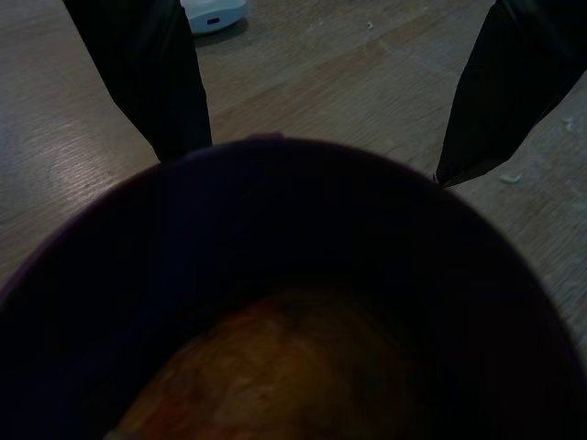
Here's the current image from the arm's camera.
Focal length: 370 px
Question: What's the range from the camera to the surface at (467, 70)? Give it in centimeters. Digits only.
Answer: 7.8

Question: Measure how far the surface at (467, 70) and the surface at (227, 355) are from each other. Give it in centimeters. Digits only.
Answer: 8.0

Question: Which is nearer to the camera, would you say: the surface at (559, 185) or the surface at (562, 37)?
Answer: surface at (562, 37)

Question: What's the z-distance of the surface at (227, 355) from the camera? Give it in centimeters. Digits only.
Answer: 7.6

